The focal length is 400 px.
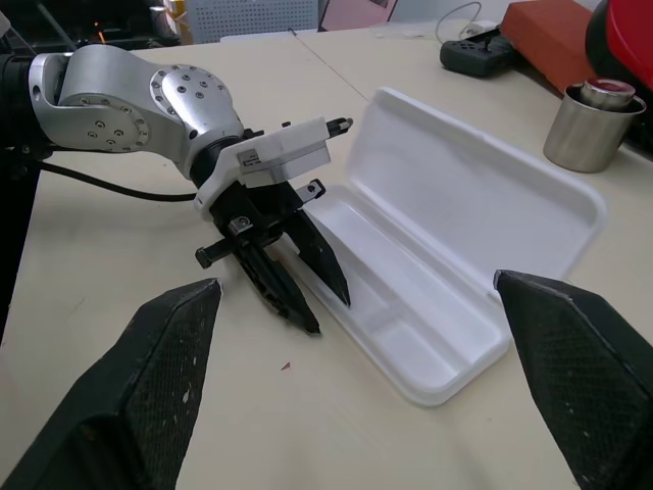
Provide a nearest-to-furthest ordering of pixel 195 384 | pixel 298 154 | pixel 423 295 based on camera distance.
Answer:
pixel 195 384 < pixel 298 154 < pixel 423 295

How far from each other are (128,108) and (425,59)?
1.882 ft

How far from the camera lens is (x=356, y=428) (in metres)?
0.226

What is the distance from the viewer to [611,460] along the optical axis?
0.063 metres

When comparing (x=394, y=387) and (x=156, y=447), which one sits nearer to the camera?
(x=156, y=447)

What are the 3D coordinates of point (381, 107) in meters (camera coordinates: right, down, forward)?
(0.048, -0.110, 0.322)

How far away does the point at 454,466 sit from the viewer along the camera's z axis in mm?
213

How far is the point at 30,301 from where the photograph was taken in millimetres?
285

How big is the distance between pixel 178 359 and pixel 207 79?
0.258 meters

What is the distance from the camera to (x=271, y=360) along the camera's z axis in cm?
25.3

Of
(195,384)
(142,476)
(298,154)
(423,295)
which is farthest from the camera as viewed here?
(423,295)

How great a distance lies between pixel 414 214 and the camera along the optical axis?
0.317 metres

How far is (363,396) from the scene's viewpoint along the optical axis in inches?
9.42

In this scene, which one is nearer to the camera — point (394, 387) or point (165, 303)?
point (165, 303)

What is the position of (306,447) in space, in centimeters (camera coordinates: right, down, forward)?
(-0.8, 11.0, 21.7)

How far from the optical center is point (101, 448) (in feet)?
0.187

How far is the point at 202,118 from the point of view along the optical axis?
267mm

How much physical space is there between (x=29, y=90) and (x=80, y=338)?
16.1 cm

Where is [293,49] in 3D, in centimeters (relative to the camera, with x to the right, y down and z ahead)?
(-4.8, -33.9, 69.3)

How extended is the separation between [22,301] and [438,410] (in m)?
0.292

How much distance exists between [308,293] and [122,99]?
0.176 meters

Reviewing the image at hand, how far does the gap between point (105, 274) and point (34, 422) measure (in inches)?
4.41

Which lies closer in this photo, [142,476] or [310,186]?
[142,476]
